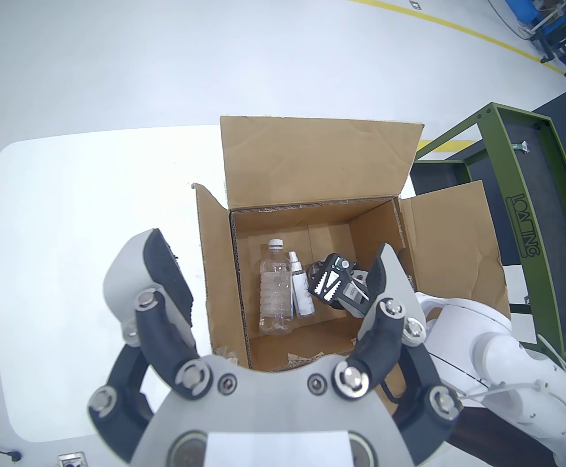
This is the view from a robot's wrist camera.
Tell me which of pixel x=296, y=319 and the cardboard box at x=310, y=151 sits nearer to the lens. the cardboard box at x=310, y=151
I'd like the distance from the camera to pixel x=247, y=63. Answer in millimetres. about 1275 millimetres
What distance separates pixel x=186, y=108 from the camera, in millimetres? about 1128 millimetres
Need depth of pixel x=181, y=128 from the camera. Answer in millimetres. about 473 millimetres
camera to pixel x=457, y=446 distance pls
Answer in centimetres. about 61.8 centimetres
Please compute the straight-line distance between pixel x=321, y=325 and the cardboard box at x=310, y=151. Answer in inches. about 13.7 inches
